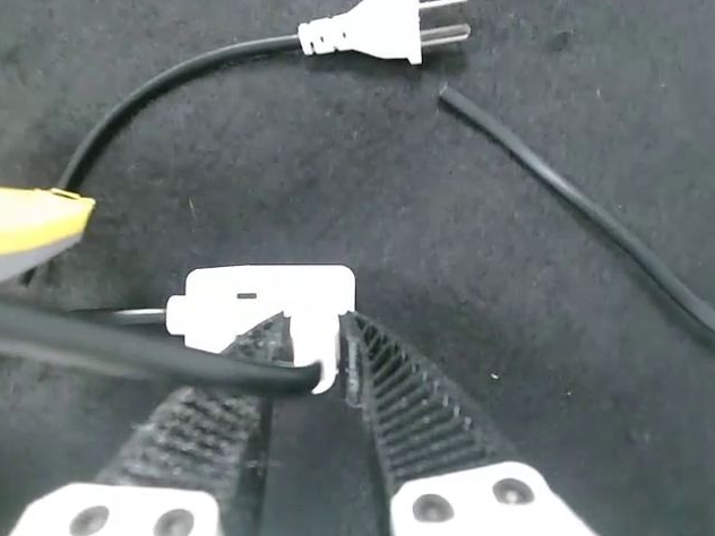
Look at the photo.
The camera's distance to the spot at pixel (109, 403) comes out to 167 millimetres.
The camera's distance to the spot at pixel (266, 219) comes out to 170 millimetres.
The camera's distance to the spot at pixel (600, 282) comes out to 166 millimetres.
